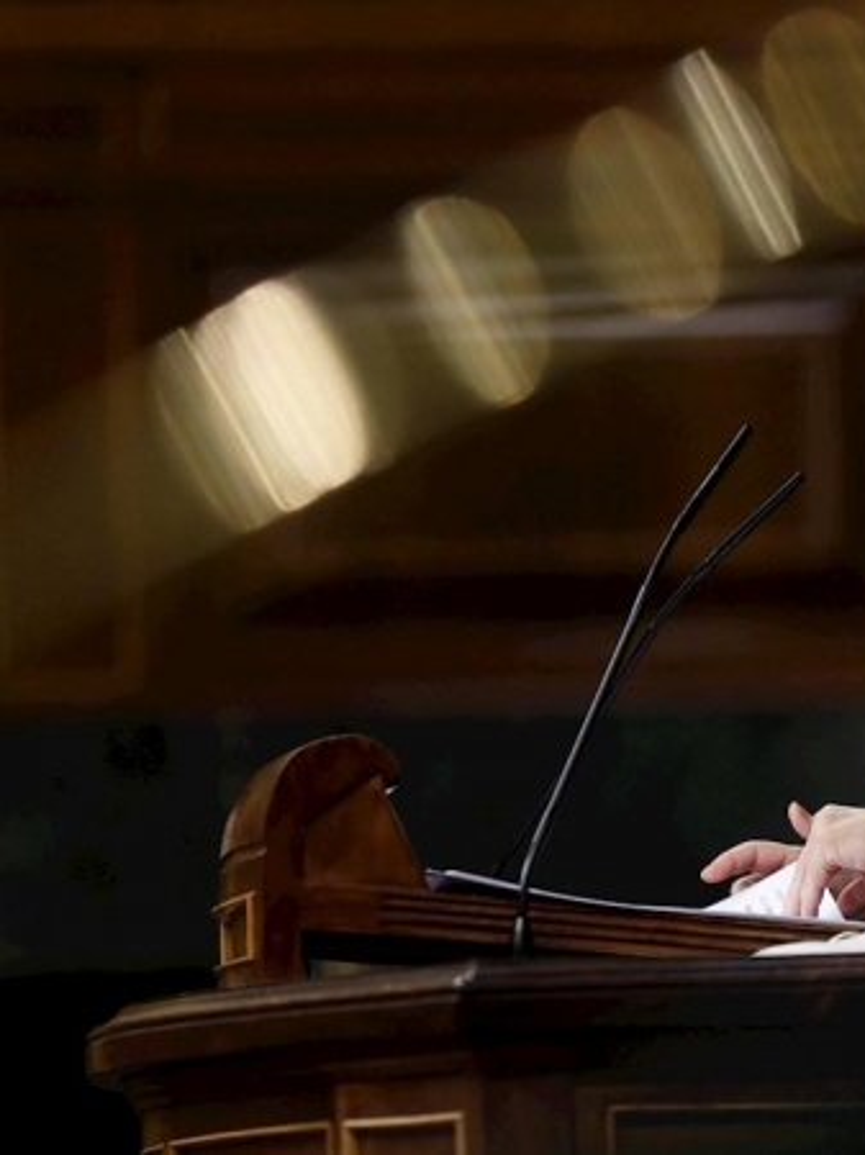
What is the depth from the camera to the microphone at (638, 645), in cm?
768.4
